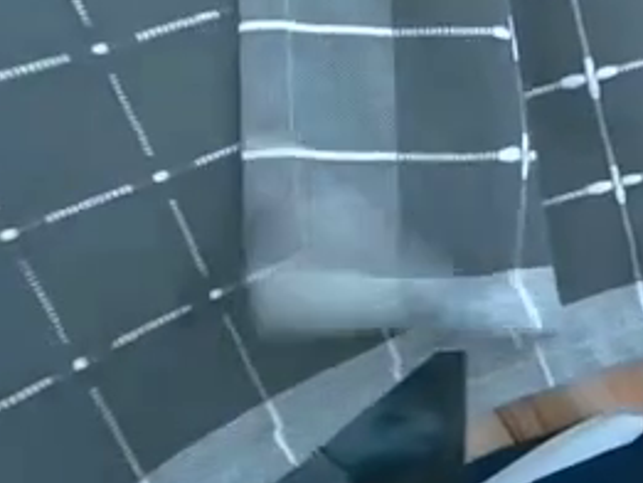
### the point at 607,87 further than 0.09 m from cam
yes

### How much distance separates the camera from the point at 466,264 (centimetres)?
20.4 cm

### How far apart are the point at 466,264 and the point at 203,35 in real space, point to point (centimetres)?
8.5 cm

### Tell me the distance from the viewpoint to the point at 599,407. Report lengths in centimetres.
23.2 cm

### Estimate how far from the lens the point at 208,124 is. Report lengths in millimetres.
202 mm

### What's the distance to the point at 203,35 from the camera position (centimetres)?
20.1 cm

